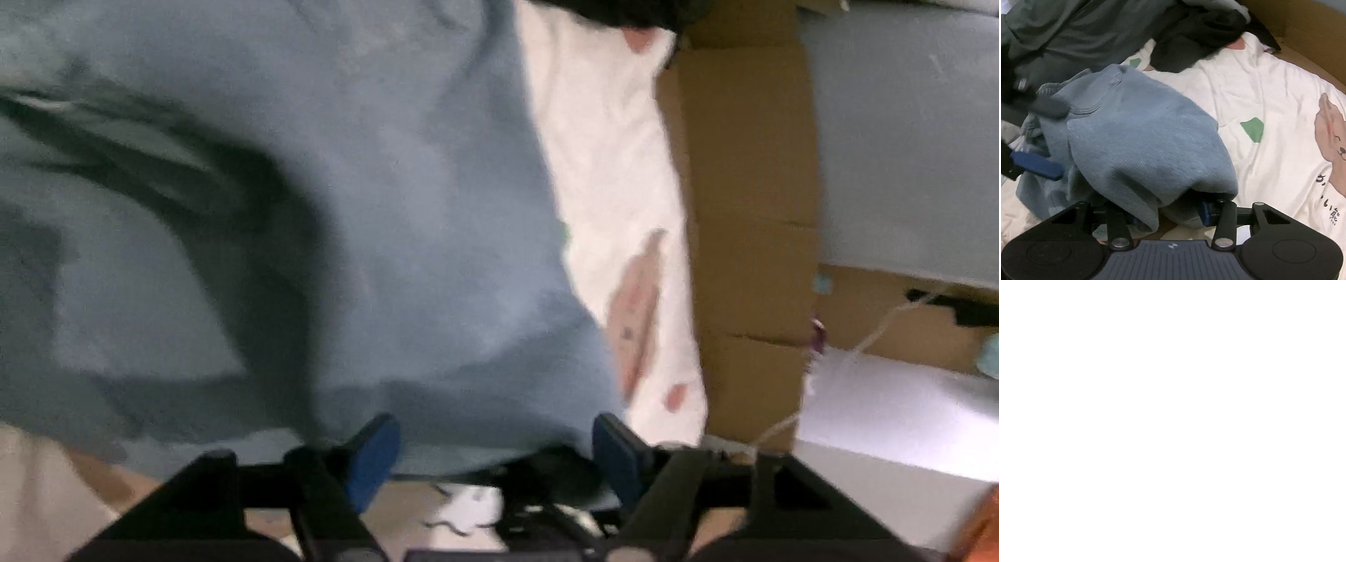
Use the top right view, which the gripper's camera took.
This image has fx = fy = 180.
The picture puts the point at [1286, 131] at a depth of 26 cm.
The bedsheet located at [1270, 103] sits 30 cm from the camera.
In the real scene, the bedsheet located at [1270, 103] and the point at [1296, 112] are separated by 6 cm, point to point.
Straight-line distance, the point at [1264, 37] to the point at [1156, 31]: 33 cm.
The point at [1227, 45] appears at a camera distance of 38 cm.
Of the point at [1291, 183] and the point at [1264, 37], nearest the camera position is the point at [1291, 183].
